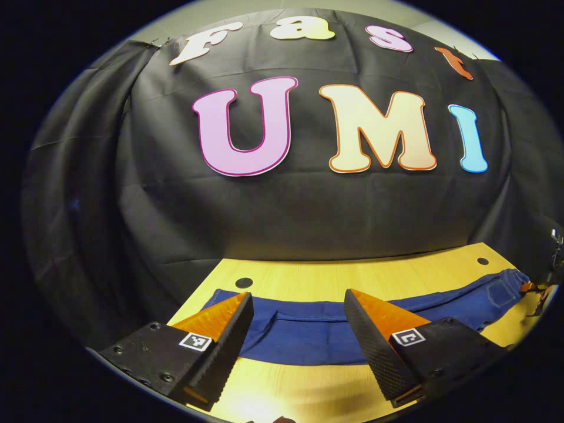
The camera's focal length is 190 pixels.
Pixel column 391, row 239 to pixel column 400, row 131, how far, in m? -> about 0.38 metres
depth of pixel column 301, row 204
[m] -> about 0.51 metres
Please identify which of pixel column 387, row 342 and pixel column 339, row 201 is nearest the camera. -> pixel column 387, row 342
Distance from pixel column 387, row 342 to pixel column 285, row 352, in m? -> about 0.28 metres
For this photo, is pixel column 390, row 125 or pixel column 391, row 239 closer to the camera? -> pixel column 390, row 125
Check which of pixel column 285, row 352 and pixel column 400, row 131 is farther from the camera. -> pixel column 400, row 131
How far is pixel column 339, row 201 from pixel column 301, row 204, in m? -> about 0.11 metres
